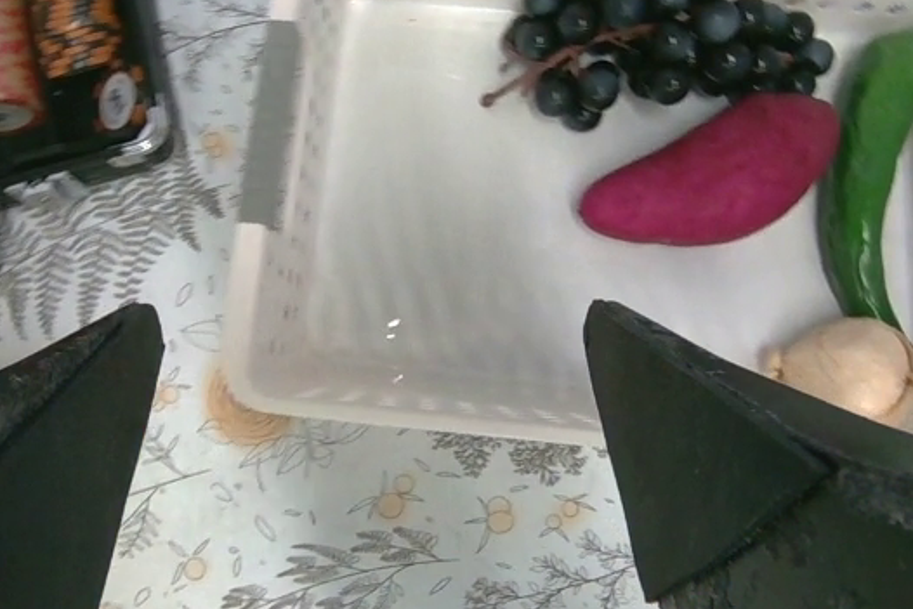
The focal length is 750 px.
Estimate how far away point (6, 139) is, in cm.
35.5
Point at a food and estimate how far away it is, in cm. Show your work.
Position in the image: (722, 181)
Edge pixels: (619, 238), (837, 116)
Size in the image = sqrt((837 - 619)**2 + (238 - 116)**2) = 250 px
Actual size ~ 10.2 cm
Depth = focal length * actual size / size in the image = 750 * 10.2 / 250 = 30.6 cm
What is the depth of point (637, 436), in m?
0.121
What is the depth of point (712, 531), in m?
0.095
